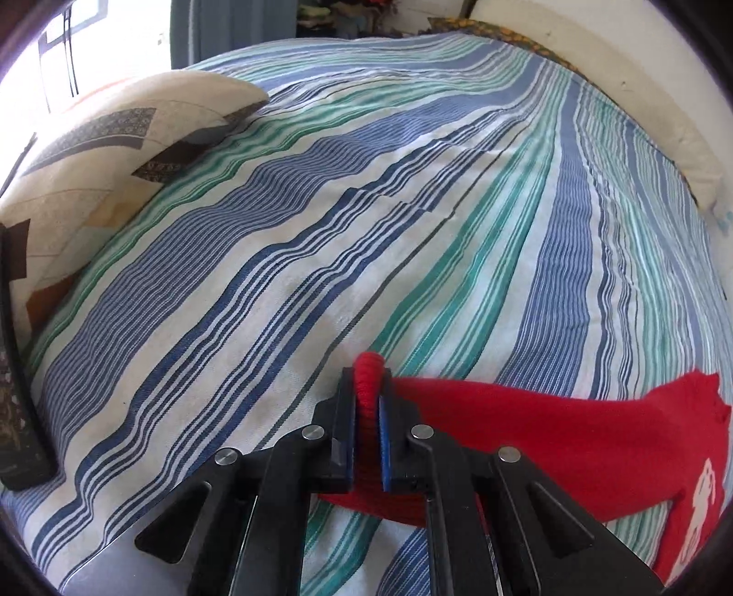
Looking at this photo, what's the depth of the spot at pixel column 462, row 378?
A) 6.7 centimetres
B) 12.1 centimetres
B
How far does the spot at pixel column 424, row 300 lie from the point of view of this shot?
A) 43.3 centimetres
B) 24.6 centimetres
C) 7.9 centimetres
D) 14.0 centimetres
D
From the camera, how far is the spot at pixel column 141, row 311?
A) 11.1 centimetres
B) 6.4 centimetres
A
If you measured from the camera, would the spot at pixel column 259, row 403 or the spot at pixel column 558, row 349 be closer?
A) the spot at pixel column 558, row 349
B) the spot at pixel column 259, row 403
B
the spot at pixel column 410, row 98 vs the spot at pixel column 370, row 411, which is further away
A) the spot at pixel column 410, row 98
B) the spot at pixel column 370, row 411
A
